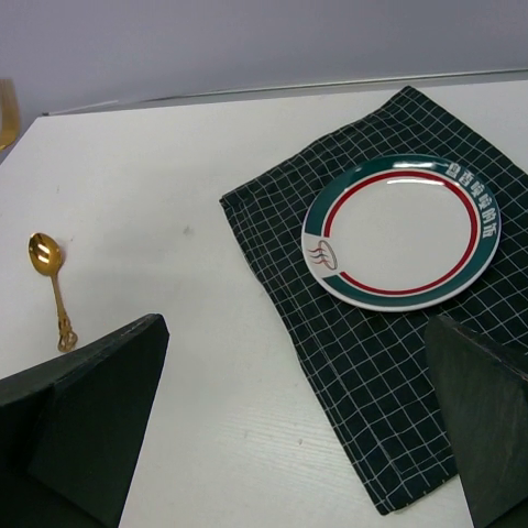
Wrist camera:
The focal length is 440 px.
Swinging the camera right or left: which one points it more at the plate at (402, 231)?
right

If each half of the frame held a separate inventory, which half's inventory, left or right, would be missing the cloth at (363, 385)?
left

